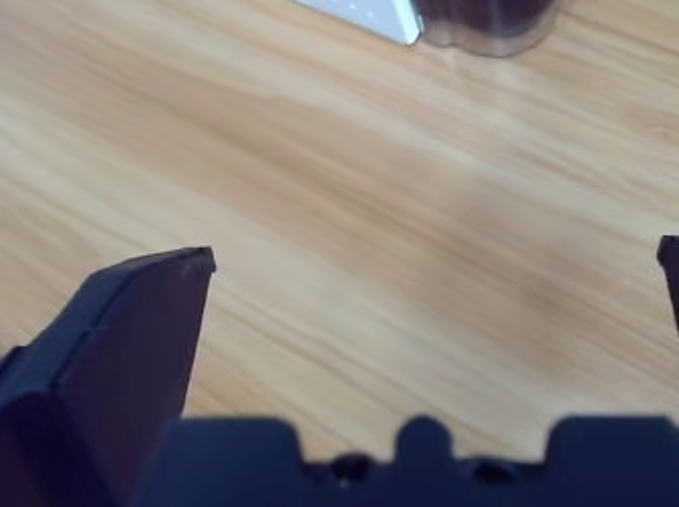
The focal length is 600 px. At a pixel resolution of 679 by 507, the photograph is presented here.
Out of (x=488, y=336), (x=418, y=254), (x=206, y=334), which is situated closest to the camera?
(x=488, y=336)

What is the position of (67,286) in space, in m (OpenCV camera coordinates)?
(-0.156, 0.020, 0.371)

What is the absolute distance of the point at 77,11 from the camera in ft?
1.373

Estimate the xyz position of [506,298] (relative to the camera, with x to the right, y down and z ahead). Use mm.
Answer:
(84, 23, 294)

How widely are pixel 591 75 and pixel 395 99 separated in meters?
0.106

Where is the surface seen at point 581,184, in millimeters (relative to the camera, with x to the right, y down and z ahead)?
(124, -36, 296)

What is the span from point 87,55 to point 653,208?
35.2cm

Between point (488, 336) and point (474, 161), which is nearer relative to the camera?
point (488, 336)

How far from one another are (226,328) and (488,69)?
20.2cm

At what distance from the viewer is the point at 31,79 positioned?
41.6 centimetres

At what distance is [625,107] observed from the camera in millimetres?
298

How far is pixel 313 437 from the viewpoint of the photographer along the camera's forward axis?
0.307 meters

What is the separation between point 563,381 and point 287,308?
0.148 metres

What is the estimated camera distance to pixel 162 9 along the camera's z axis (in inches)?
15.72

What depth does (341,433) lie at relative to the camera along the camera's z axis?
0.995 ft

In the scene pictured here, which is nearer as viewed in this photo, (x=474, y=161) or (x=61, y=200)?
(x=474, y=161)

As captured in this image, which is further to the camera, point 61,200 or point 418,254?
point 61,200

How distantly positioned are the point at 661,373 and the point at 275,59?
27.5 cm

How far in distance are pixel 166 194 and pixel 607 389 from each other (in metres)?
0.266

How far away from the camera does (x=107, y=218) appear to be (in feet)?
1.227

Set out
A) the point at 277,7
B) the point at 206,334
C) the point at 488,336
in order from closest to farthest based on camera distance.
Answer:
the point at 488,336 → the point at 206,334 → the point at 277,7

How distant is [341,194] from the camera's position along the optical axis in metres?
0.334

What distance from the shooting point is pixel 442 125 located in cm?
32.6
